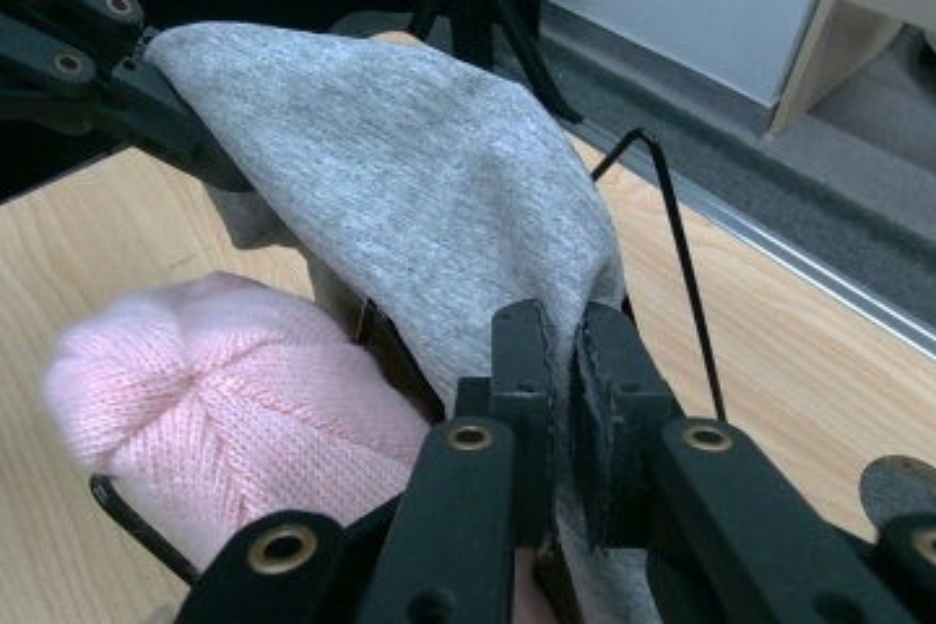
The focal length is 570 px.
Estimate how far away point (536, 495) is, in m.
0.08
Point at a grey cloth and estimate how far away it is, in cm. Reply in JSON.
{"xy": [406, 159], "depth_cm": 11.4}
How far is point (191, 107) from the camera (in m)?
0.14
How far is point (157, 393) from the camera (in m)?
0.09
